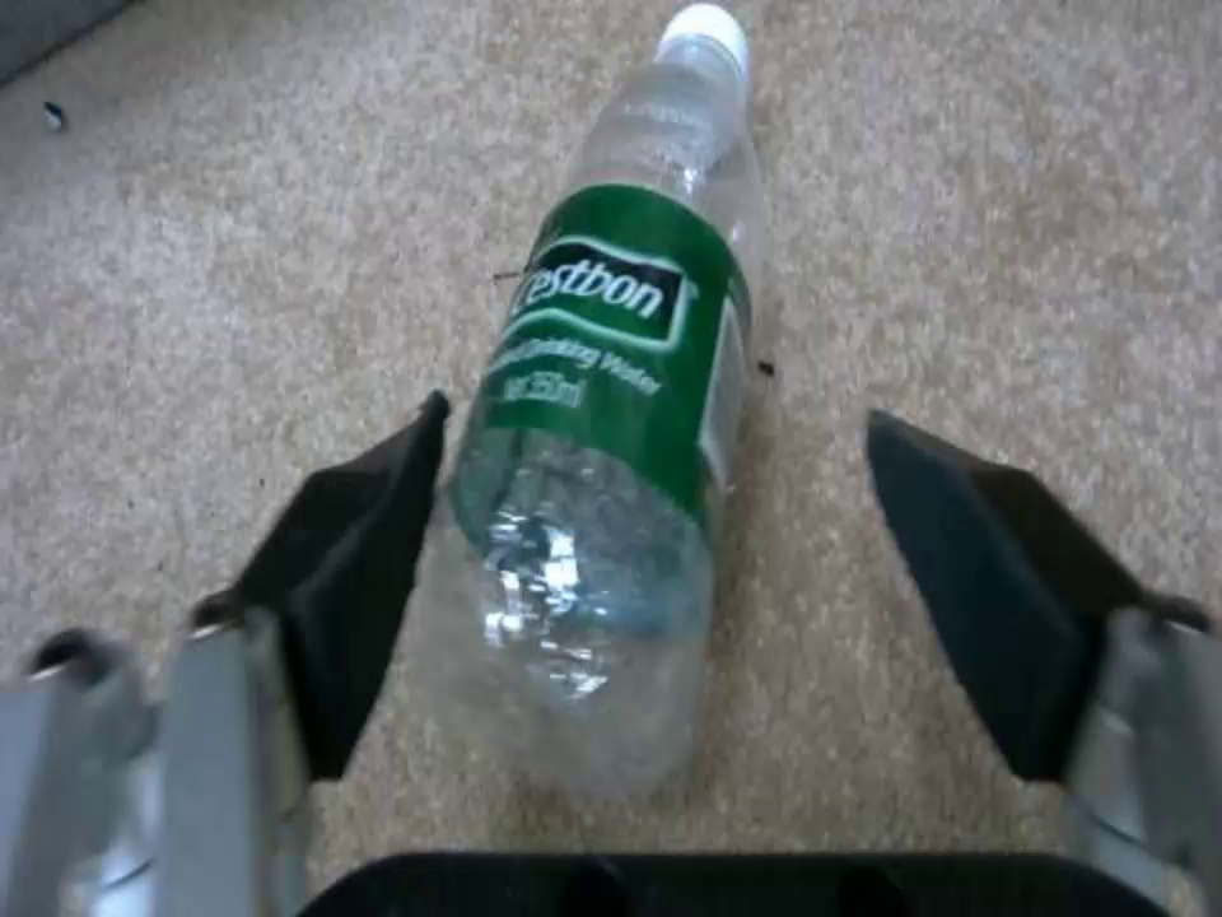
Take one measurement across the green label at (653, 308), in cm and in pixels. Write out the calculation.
Physical size ≈ 5.4 cm
Opposite edges: (595, 449), (693, 214)
Size in pixels = √((693 - 595)² + (449 - 214)²) = 255 px
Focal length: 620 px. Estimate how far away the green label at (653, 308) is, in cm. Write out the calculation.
Depth = focal length · physical size / size in pixels = 620 · 5.4 / 255 = 13.1 cm
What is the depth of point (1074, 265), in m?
0.19
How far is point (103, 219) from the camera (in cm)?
24.2
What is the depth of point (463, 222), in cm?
22.5
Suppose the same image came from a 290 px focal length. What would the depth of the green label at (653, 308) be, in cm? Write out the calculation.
Depth = focal length · physical size / size in pixels = 290 · 5.4 / 255 = 6.1 cm
